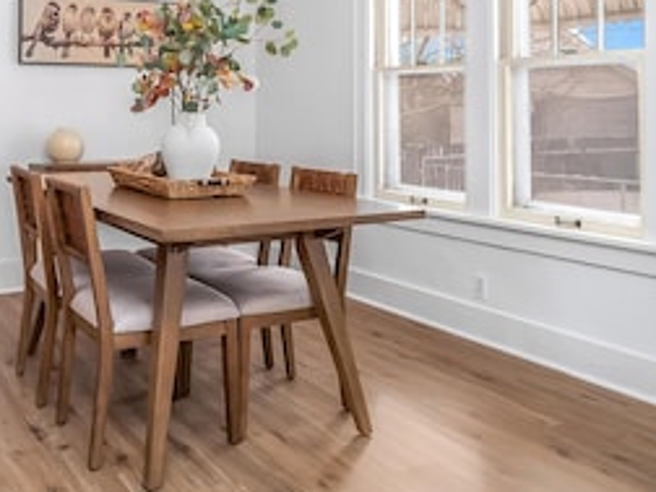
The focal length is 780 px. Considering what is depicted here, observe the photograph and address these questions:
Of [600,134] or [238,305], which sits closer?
[238,305]

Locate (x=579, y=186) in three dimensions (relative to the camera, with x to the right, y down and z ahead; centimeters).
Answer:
(110, -29, 365)

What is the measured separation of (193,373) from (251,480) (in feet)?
3.28

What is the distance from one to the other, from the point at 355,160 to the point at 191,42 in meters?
2.11

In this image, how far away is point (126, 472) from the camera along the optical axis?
99.7 inches

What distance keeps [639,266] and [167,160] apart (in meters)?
1.91

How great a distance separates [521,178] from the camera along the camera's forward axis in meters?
3.88

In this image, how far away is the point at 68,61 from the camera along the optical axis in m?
4.75

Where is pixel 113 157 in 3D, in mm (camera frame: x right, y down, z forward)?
(-1438, -589, 5073)

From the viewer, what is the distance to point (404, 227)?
175 inches

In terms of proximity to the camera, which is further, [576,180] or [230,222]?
[576,180]

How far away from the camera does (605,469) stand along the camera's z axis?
275 centimetres

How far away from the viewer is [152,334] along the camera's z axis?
2.50m

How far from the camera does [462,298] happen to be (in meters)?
4.13

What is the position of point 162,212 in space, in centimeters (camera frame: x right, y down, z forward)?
(-55, -11, 253)

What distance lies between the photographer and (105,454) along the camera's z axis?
8.66ft

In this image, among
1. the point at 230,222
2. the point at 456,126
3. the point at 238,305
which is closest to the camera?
the point at 230,222

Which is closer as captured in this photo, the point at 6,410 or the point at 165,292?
the point at 165,292

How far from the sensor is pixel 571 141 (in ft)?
12.0

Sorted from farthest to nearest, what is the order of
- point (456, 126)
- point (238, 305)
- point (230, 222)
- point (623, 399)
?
point (456, 126)
point (623, 399)
point (238, 305)
point (230, 222)

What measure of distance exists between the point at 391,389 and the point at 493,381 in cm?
45

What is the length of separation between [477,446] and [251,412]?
81 cm

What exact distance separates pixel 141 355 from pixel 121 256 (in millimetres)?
634
